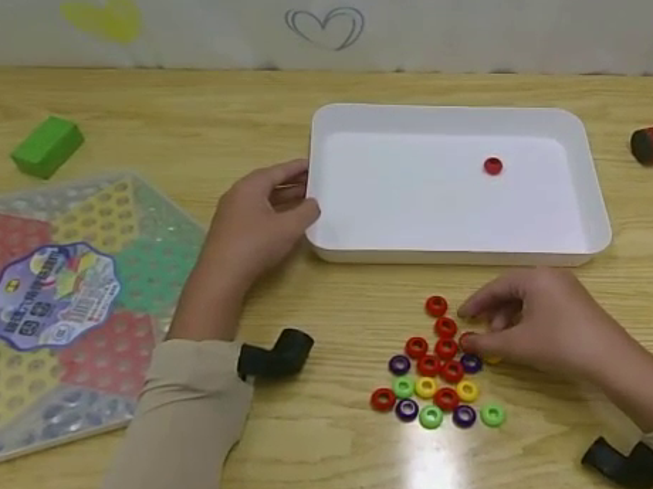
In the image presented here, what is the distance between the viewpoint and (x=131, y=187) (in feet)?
2.072

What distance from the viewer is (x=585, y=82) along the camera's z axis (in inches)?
28.43

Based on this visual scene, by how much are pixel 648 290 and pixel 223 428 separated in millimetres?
383

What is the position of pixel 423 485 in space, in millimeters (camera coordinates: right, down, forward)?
(72, 191, 494)

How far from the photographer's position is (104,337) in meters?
0.549

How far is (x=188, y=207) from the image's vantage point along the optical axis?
620 millimetres

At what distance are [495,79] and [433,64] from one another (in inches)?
2.91

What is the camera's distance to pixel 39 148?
63.5 cm

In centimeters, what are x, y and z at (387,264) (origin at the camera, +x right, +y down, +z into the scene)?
(5.6, 1.9, 59.7)

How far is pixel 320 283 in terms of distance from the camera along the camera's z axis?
593mm

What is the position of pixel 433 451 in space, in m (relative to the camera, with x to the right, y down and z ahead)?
(0.081, 0.169, 0.506)

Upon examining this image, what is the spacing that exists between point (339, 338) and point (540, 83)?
1.326ft

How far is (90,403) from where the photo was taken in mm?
528

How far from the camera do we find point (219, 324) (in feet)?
1.621

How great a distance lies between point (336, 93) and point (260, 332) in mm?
309

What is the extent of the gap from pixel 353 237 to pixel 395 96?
0.204 m

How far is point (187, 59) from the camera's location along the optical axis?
28.85 inches

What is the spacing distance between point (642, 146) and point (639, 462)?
0.347m
